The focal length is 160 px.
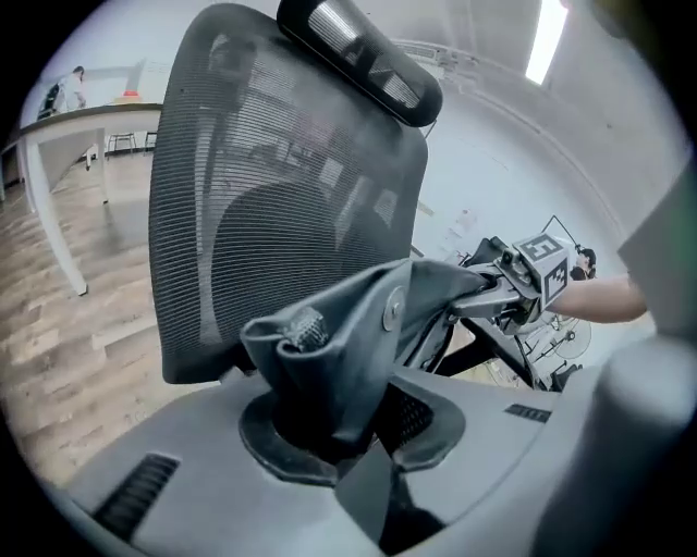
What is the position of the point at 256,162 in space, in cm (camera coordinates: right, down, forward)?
(-9.6, -12.0, 13.5)

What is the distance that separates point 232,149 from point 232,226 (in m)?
0.078

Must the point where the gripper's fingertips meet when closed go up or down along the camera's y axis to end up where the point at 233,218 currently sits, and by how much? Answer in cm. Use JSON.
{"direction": "up", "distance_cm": 11.2}

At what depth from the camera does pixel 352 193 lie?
0.781 ft

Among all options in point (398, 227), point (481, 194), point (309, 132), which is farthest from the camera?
point (481, 194)

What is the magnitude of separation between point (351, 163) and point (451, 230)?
2715mm

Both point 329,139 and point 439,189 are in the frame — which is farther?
point 439,189

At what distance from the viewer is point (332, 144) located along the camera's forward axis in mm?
192

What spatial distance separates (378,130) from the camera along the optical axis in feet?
0.791

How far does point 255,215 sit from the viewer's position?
14.9 cm

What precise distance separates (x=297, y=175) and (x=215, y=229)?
110 mm

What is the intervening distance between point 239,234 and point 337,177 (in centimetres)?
15.3

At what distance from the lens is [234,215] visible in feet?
0.443

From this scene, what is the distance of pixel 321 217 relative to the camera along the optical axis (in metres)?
0.210

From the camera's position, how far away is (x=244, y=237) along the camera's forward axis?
0.148 meters

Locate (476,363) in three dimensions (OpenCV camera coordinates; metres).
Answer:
(0.319, 0.216, 0.324)

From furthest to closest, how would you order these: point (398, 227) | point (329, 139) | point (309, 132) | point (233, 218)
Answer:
point (398, 227) > point (329, 139) > point (309, 132) > point (233, 218)

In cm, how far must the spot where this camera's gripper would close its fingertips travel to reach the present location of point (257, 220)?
16.0

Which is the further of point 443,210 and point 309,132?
point 443,210

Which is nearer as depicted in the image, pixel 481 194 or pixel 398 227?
pixel 398 227

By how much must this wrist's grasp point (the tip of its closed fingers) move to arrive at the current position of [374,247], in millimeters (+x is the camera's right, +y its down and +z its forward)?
(37, -111, 191)

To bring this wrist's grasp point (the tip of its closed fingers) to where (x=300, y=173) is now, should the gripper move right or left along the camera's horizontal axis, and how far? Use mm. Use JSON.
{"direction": "left", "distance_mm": 68}

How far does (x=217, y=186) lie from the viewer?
0.116 metres

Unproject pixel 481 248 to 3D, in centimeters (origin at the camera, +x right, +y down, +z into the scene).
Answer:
(213.1, -48.1, 220.9)

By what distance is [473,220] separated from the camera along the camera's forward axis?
224.3 centimetres

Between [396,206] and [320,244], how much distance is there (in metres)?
0.204

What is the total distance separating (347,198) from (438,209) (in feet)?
9.597
